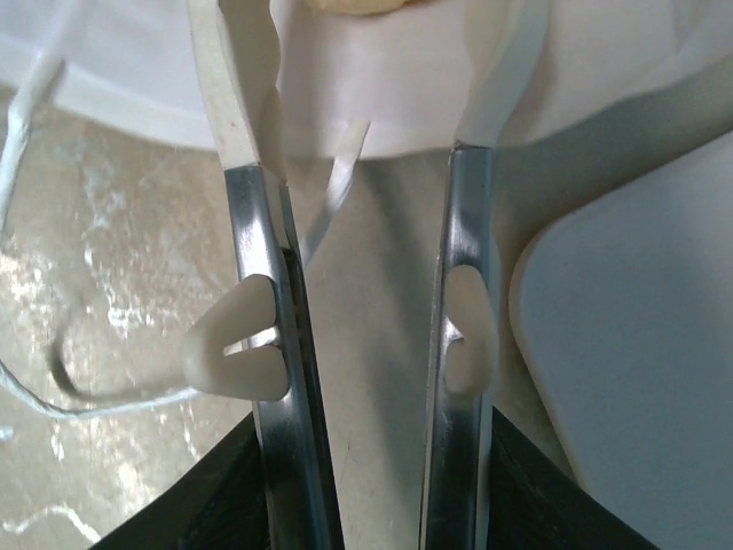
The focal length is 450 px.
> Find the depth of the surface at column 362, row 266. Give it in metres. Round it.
0.16 m.
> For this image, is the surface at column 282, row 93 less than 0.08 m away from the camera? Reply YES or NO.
NO.
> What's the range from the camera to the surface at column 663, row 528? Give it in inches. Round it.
7 in.
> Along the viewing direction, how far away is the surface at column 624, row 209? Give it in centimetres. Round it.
18 cm.
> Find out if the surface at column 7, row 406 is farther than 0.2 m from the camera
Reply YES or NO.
NO.
